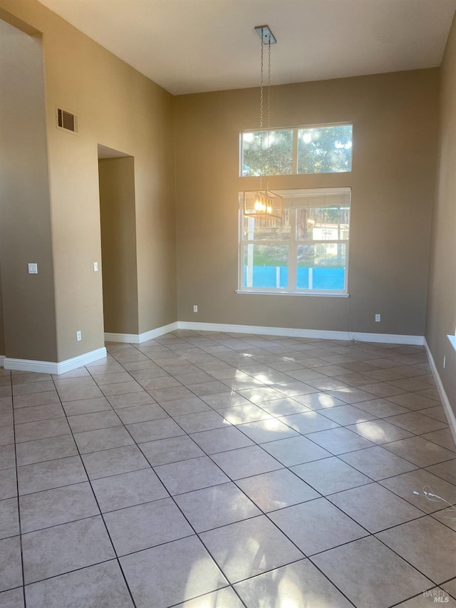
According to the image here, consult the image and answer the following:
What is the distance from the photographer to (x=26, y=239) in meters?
4.24

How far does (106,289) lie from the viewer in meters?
5.79

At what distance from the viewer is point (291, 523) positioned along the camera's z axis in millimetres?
2014

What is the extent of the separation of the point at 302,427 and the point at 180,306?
3.93 meters

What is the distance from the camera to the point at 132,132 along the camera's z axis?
536 centimetres

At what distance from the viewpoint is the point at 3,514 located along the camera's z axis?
209 centimetres

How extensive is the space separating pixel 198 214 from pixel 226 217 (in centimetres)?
46

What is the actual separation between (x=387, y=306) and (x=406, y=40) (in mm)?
3100

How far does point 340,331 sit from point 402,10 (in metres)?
3.73

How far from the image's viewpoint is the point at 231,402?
11.9ft

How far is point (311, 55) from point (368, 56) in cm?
66

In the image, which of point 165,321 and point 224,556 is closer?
point 224,556

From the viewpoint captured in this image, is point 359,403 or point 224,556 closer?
point 224,556

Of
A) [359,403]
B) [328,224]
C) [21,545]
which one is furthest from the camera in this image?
[328,224]

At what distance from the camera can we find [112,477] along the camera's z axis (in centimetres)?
244

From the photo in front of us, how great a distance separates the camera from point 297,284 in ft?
20.2

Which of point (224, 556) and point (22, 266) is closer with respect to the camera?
point (224, 556)

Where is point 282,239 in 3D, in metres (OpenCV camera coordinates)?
(0.79, -0.93, 6.10)

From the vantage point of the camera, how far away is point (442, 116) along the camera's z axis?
15.3 ft

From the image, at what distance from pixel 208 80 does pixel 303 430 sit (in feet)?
15.6

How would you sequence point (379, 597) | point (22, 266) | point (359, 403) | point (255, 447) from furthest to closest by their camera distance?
point (22, 266), point (359, 403), point (255, 447), point (379, 597)

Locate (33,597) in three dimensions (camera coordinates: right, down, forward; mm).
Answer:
(-729, 1103, 1589)

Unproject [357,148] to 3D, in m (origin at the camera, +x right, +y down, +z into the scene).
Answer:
(1.72, -2.06, 5.62)
